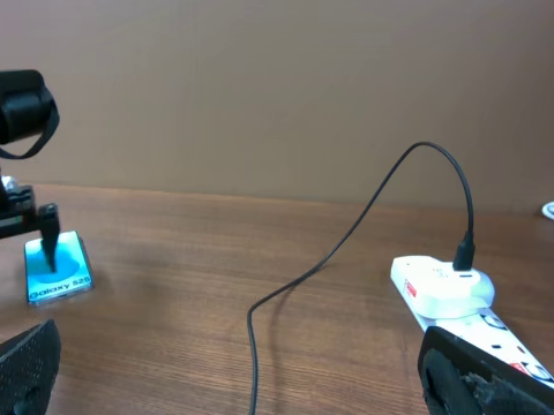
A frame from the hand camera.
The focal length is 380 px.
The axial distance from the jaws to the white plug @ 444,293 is 7.3 in.
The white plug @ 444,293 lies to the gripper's right.
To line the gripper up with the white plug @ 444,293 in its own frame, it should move 6.8 in to the right and 5.0 in down.
